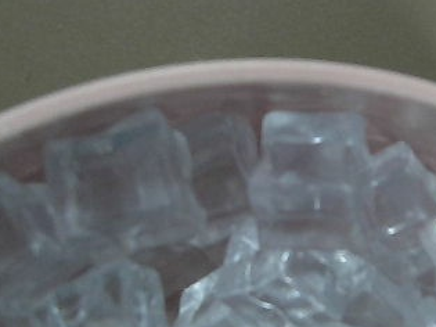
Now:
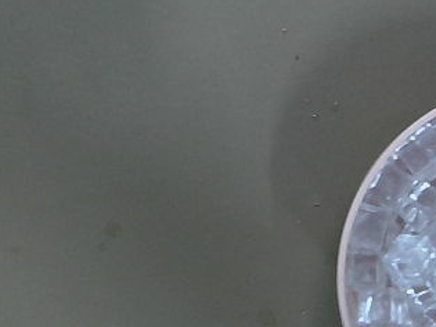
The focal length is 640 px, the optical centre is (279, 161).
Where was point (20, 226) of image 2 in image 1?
out of view
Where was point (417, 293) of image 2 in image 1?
out of view
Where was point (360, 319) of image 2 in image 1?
out of view
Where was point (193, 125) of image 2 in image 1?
out of view
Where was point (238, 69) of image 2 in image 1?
out of view
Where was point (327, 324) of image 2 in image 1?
out of view
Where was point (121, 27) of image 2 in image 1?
out of view
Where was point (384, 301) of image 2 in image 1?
out of view
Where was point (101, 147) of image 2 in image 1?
out of view
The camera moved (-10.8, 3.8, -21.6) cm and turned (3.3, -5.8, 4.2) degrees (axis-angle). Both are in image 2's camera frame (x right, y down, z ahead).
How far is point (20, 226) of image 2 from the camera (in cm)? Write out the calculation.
In image 1: out of view, so can't triangulate
Depth by eye ≈ 40.8 cm
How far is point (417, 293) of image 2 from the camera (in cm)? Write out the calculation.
In image 1: out of view, so can't triangulate
Depth by eye ≈ 36.7 cm
